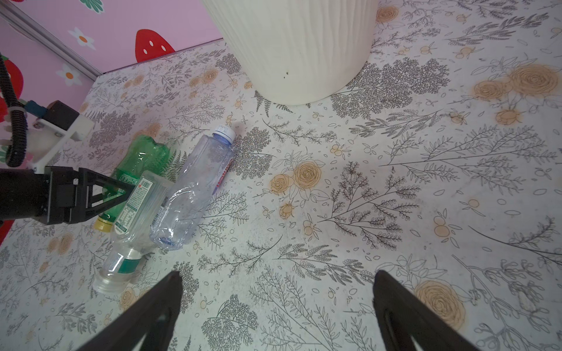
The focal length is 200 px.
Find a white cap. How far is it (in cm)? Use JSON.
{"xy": [223, 130], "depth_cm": 30.6}
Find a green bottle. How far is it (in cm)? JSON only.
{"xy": [147, 155], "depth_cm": 33.4}
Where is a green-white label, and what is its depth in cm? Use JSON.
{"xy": [127, 215], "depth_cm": 27.7}
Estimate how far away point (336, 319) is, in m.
0.205
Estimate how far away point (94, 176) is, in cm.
27.1
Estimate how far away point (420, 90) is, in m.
0.268
